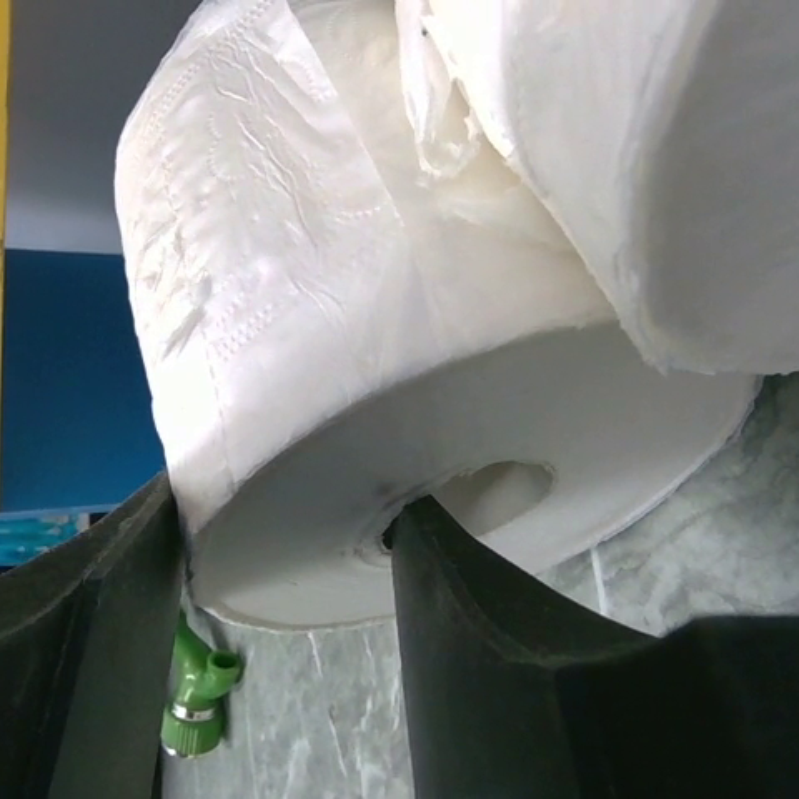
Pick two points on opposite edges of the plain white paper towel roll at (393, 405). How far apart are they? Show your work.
Real size ≈ 13.8 cm
Edge pixels: (126, 128), (547, 564)
Size in pixels = √((547 - 126)² + (564 - 128)²) = 606 px
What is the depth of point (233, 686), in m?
0.451
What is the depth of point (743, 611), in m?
0.145
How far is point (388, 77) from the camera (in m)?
0.116
